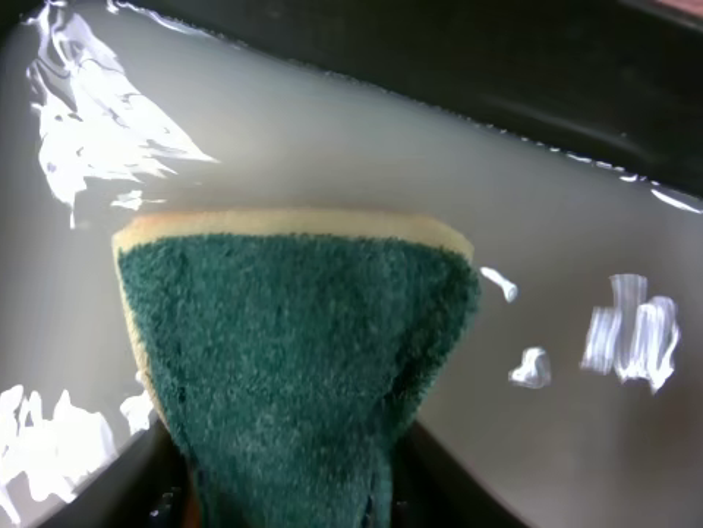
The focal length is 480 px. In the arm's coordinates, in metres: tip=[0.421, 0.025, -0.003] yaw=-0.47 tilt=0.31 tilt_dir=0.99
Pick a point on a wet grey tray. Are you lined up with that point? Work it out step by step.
Wet grey tray: pixel (302, 162)
Going straight down, the gripper lands at: (283, 433)
Offset right in the picture ≈ 0.003 m
Offset up in the picture ≈ 0.053 m
Picture right, in the arm's axes = (cos(yaw), sin(yaw)) = (cos(-0.47), sin(-0.47)) = (0.892, -0.453)
Picture up, in the arm's axes = (-sin(yaw), cos(yaw)) = (0.453, 0.892)
Move = offset right * picture right + offset up * picture up = 0.003 * (0.892, -0.453) + 0.053 * (0.453, 0.892) = (0.027, 0.046) m
Goal = tip + move = (0.421, 0.025) + (0.027, 0.046) = (0.448, 0.071) m
Length of the move = sqrt(0.027^2 + 0.046^2) = 0.053 m
Lined up (within 0.02 m)? 0.053 >= 0.02, so no
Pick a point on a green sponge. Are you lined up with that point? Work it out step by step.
Green sponge: pixel (295, 352)
Going straight down, the gripper lands at: (283, 433)
Offset right in the picture ≈ 0.001 m
Offset up in the picture ≈ 0.024 m
Picture right, in the arm's axes = (cos(yaw), sin(yaw)) = (cos(-0.47), sin(-0.47)) = (0.892, -0.453)
Picture up, in the arm's axes = (-sin(yaw), cos(yaw)) = (0.453, 0.892)
Move = offset right * picture right + offset up * picture up = 0.001 * (0.892, -0.453) + 0.024 * (0.453, 0.892) = (0.012, 0.021) m
Goal = tip + move = (0.421, 0.025) + (0.012, 0.021) = (0.433, 0.046) m
Length of the move = sqrt(0.012^2 + 0.021^2) = 0.024 m
Lined up (within 0.02 m)? 0.024 >= 0.02, so no
